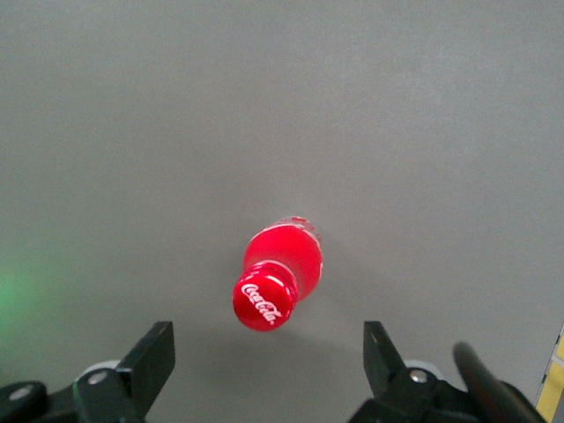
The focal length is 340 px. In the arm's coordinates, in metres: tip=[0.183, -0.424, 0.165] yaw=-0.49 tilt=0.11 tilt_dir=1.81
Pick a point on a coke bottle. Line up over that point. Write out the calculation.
Coke bottle: pixel (275, 282)
Spot straight below the gripper: (291, 258)
Error right in the image: about 0.008 m (measured in the arm's xy plane; from this camera angle, the point appears left of the landing spot)
Error up in the image: about 0.027 m (measured in the arm's xy plane; from this camera angle, the point appears below the landing spot)
Image right, in the arm's axes = (cos(yaw), sin(yaw)) = (cos(-0.49), sin(-0.49)) = (0.882, -0.471)
Image up, in the arm's axes = (-sin(yaw), cos(yaw)) = (0.471, 0.882)
Move = error right * image right + error up * image up = 0.008 * (0.882, -0.471) + 0.027 * (0.471, 0.882) = (0.020, 0.020) m
Goal = tip + move = (0.183, -0.424) + (0.020, 0.020) = (0.203, -0.404) m
Length of the move = sqrt(0.020^2 + 0.020^2) = 0.028 m
Lined up before moving (within 0.02 m)? 0.028 >= 0.02, so no
